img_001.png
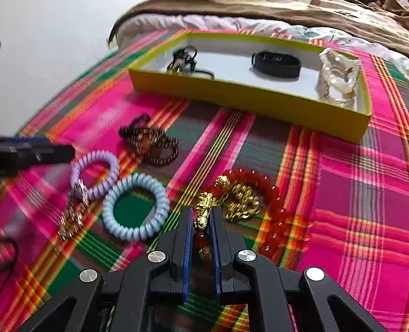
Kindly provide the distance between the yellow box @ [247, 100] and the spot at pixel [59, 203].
20.0 centimeters
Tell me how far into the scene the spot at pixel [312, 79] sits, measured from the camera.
24.1 centimeters
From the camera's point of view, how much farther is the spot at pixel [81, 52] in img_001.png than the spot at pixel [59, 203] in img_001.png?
101.9 centimeters
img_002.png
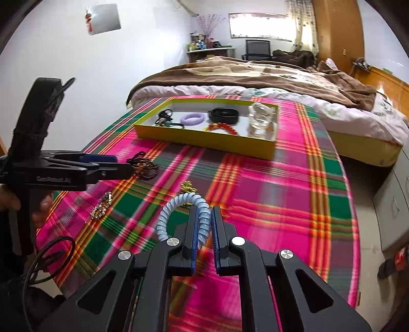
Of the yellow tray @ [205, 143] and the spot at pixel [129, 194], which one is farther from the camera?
the yellow tray @ [205, 143]
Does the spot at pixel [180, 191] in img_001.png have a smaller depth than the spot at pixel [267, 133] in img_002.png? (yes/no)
yes
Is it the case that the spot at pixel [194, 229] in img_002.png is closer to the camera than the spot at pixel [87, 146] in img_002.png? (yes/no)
yes
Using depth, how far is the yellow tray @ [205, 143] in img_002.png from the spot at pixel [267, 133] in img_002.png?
10.6 centimeters
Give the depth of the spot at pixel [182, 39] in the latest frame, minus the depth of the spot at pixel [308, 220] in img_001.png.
176.1 centimeters
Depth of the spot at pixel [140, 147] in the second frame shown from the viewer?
29.2 centimeters
